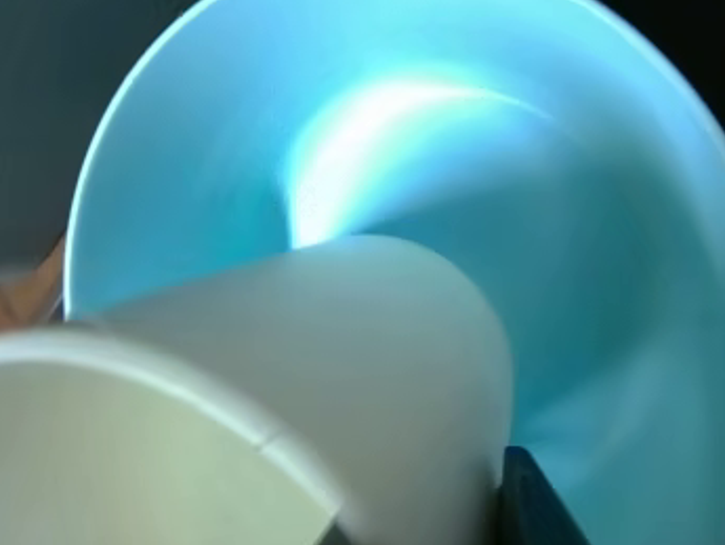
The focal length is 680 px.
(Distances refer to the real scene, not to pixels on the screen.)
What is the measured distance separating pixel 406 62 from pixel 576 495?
0.088 m

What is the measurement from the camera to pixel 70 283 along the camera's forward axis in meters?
0.128

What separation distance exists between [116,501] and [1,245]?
0.292 ft

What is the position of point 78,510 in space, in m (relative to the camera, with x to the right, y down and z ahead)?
(-0.045, 0.038, 0.115)

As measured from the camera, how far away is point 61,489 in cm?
11.3

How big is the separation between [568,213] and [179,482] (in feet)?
0.280

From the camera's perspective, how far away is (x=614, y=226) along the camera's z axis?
0.122 metres

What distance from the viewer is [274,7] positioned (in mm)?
110

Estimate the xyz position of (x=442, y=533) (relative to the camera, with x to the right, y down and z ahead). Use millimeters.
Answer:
(9, 29, 76)

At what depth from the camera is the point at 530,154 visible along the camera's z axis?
12.8 cm

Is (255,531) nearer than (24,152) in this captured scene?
Yes

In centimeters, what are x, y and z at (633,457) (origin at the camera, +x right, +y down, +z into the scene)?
(4.9, 3.4, 12.0)

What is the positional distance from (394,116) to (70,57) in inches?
2.64

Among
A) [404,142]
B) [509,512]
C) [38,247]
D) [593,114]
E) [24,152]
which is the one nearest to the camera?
[509,512]

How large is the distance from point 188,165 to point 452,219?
0.172 feet

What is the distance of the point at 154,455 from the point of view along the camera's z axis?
0.394 feet

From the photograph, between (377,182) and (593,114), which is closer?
(593,114)

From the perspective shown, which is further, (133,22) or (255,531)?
(133,22)

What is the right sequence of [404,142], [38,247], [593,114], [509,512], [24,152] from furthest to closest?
1. [38,247]
2. [24,152]
3. [404,142]
4. [593,114]
5. [509,512]

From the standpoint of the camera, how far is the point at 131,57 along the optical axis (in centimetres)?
15.5

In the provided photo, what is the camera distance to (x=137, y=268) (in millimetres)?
136

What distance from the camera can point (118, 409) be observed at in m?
0.114

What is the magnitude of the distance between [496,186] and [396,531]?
8.0cm
